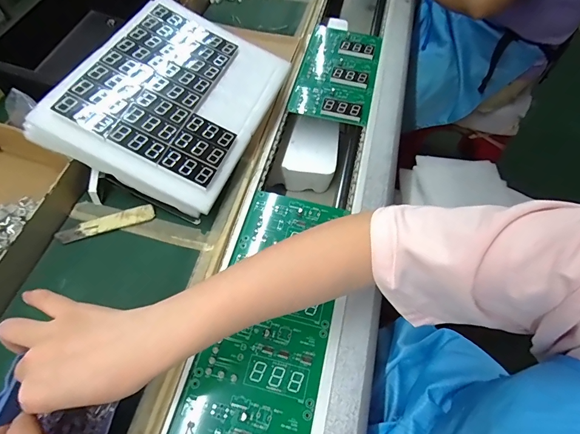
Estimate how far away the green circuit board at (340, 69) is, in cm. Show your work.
Edges: (345, 30), (327, 119)
Actual span across the line of sight ≈ 15.2 cm
Apparent span = √((345 - 327)² + (119 - 30)²) = 91 px
Focal length ≈ 350 px
Depth = focal length · actual span / apparent span = 350 · 15.2 / 91 = 58.5 cm
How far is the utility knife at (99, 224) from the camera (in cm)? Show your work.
Edges: (55, 238), (154, 211)
Actual span across the line of sight ≈ 12.1 cm
Apparent span = √((154 - 55)² + (238 - 211)²) = 103 px
Depth = focal length · actual span / apparent span = 350 · 12.1 / 103 = 41.1 cm
